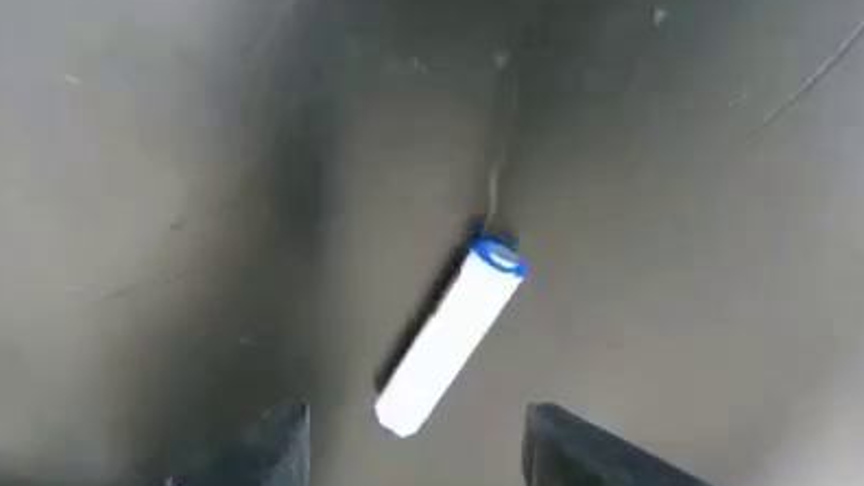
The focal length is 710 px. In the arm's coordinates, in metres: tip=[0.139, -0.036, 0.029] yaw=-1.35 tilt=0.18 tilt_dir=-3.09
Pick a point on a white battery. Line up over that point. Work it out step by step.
White battery: pixel (492, 273)
Spot straight below the gripper: (407, 310)
Error right in the picture ≈ 0.016 m
Error up in the picture ≈ 0.010 m
Picture right, in the arm's axes = (cos(yaw), sin(yaw)) = (cos(-1.35), sin(-1.35)) = (0.219, -0.976)
Picture up, in the arm's axes = (-sin(yaw), cos(yaw)) = (0.976, 0.219)
Move = error right × picture right + error up × picture up = 0.016 × (0.219, -0.976) + 0.010 × (0.976, 0.219) = (0.013, -0.013) m
New position = tip + move = (0.139, -0.036) + (0.013, -0.013) = (0.152, -0.049) m
Distance to move = √(0.013² + (-0.013)²) = 0.018 m
Lined up already (within 0.02 m)? 0.018 < 0.02, so yes
